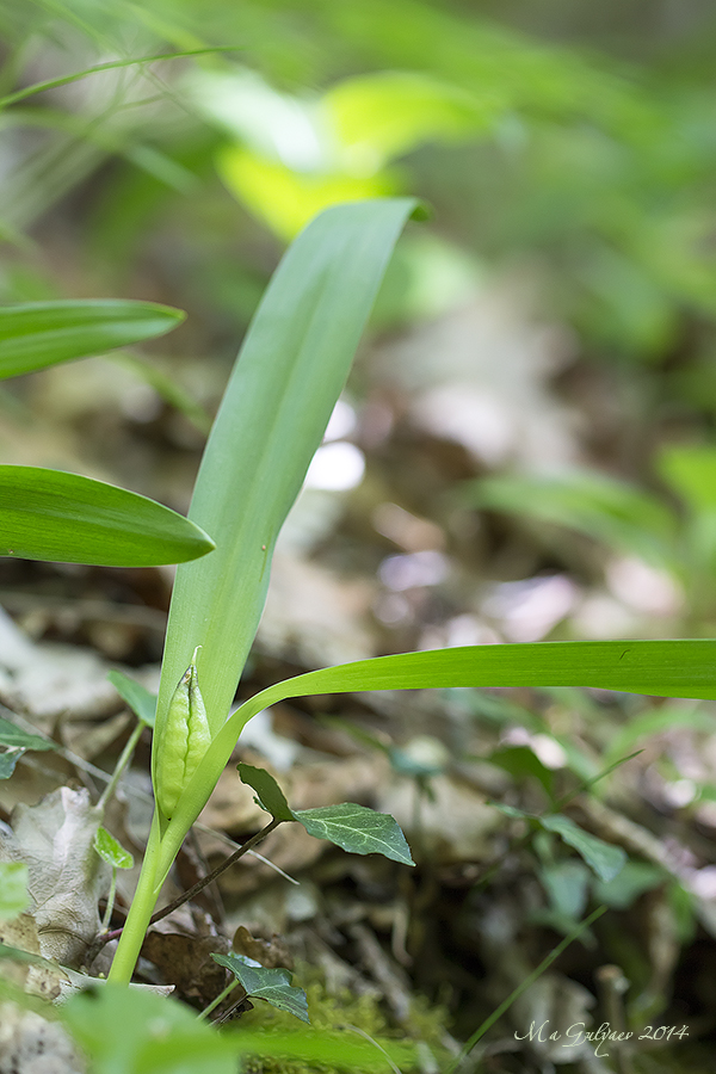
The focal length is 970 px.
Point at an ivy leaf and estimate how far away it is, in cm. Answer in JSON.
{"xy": [334, 820], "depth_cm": 21.7}
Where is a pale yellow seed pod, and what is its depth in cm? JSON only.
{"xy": [181, 740], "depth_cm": 20.8}
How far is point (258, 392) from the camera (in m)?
0.25
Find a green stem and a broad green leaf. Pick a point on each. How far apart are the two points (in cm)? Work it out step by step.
Green stem: pixel (139, 912), depth ≈ 19.7 cm
Broad green leaf: pixel (272, 437), depth ≈ 23.9 cm
Offset across the image ≈ 10.3 cm
Depth offset = 23.9 − 19.7 = 4.2 cm
Straight-line distance = √(offset across the image² + depth offset²) = √(10.3² + 4.2²) = 11.1 cm
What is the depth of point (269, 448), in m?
0.24
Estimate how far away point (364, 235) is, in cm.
27.4
